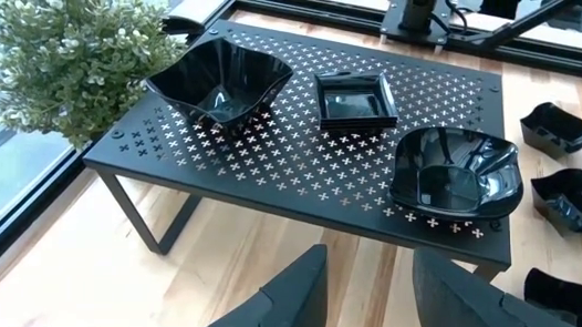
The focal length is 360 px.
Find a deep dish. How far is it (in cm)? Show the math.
Location: (456, 172)
Endpoints: (394, 165), (521, 185)
Size in pixels = √((521 - 394)² + (185 - 165)²) = 129 px
True size ≈ 8.7 cm
Depth = focal length · true size / size in pixels = 360 · 8.7 / 129 = 24.3 cm
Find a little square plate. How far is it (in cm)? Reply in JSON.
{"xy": [356, 99], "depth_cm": 31.0}
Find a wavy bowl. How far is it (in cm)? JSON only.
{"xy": [219, 82], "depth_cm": 32.5}
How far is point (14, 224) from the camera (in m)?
0.38
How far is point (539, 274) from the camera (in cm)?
37.0
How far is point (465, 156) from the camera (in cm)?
26.8
